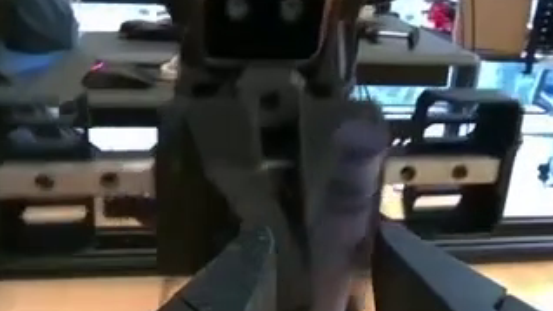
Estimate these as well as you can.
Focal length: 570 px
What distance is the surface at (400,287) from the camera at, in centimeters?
Roughly 8.7 centimeters
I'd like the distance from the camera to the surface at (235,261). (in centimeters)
Roughly 8.6 centimeters
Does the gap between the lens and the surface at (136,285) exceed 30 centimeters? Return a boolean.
True
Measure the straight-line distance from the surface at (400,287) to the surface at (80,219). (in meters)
Roughly 0.137 meters
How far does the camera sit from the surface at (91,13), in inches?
Roughly 107.1 inches
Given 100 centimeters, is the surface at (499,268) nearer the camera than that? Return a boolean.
True
